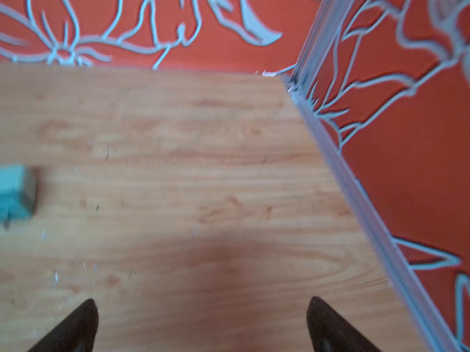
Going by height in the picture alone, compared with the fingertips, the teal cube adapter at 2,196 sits higher.
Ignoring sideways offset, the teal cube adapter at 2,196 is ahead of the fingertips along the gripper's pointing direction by 4.1 inches.
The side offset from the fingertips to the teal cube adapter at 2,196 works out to 7.1 inches left.
